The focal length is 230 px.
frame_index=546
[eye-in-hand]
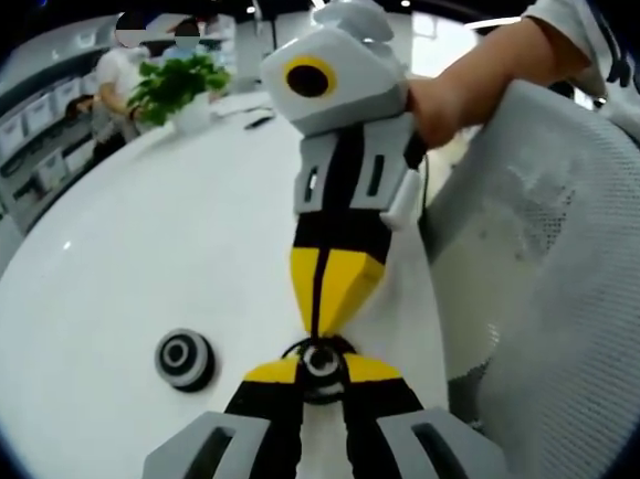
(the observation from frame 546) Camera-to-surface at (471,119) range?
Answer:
I'd say 0.156 metres.
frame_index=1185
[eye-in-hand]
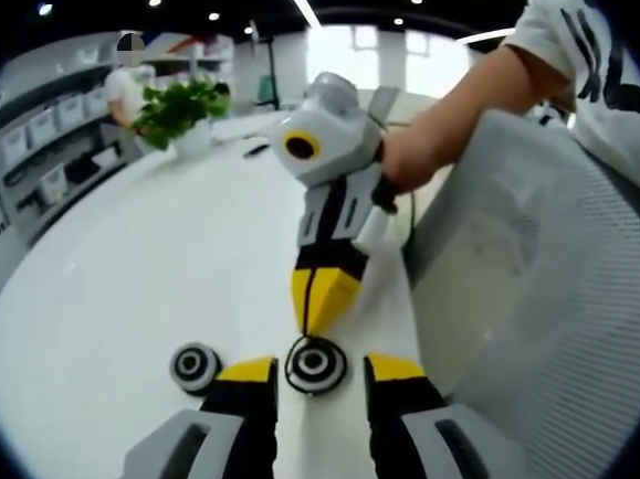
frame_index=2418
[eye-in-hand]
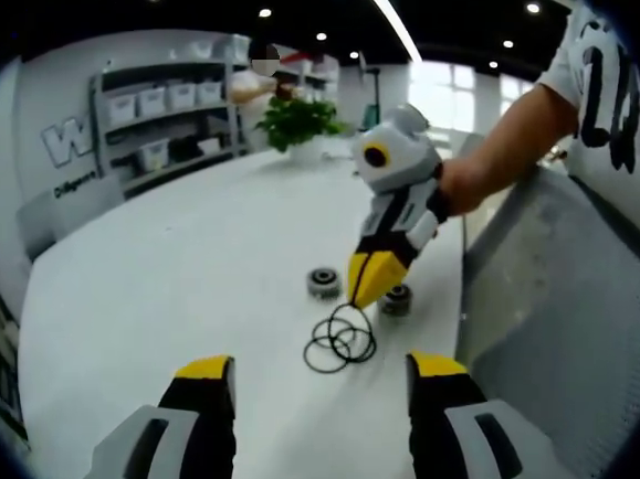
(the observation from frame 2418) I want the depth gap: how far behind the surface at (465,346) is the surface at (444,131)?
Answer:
About 3.769 metres further away.
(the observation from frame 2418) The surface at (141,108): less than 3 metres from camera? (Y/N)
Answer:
Y
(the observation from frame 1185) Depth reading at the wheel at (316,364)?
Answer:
Somewhere near 0.144 metres.
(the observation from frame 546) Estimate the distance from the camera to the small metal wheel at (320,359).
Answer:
The camera is 0.122 metres from the small metal wheel at (320,359).
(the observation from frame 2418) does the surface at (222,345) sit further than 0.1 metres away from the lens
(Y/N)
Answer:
Y
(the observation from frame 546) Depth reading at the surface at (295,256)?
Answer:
Estimated at 0.132 metres.
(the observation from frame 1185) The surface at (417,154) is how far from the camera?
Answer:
Around 0.198 metres.
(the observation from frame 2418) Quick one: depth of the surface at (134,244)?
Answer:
0.417 metres, roughly.
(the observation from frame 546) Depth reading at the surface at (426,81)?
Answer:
That's 0.138 metres.
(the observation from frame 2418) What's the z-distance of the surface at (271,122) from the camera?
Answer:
About 0.828 metres.
